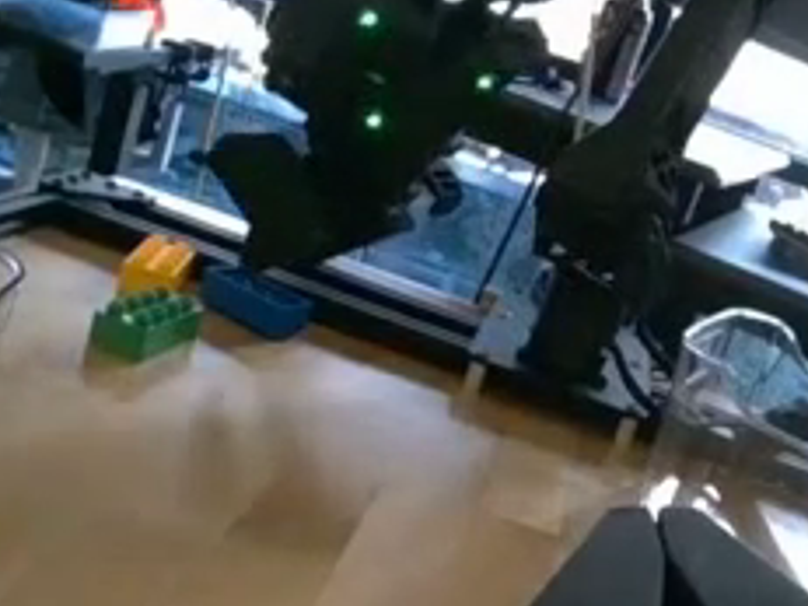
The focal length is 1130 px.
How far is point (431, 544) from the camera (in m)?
0.53
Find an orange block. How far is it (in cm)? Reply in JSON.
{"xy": [155, 271], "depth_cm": 69.5}
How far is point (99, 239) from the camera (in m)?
0.77
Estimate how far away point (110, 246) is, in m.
0.76
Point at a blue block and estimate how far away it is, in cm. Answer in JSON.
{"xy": [257, 303], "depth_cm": 71.8}
